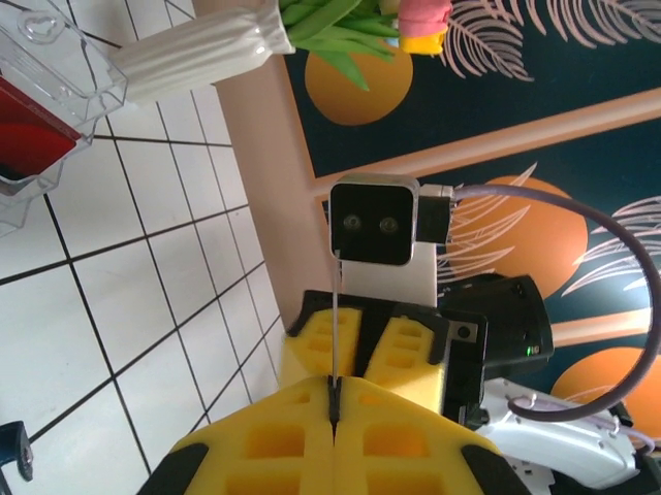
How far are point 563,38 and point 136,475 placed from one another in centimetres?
78.5

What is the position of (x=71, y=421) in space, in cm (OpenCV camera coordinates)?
(-18.1, 12.1, 28.5)

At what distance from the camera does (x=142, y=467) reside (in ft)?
1.11

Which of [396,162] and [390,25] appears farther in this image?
[396,162]

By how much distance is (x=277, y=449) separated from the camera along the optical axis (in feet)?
0.24

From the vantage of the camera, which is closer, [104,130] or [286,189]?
[104,130]

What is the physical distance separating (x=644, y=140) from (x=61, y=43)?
0.78 metres

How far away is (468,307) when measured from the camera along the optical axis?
270mm

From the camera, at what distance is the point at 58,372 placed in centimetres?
28.4

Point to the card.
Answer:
(335, 330)

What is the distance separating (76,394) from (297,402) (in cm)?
28.8

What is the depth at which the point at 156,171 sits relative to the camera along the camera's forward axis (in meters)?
0.45

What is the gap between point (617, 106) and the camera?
63.0 centimetres

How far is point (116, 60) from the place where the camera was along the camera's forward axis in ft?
1.33

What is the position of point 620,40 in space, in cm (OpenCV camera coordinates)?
(44.1, -31.7, 61.3)

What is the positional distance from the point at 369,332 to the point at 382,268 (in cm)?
3.4

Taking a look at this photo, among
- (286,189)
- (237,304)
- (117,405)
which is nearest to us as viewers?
(117,405)

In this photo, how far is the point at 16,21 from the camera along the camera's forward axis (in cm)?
21.5
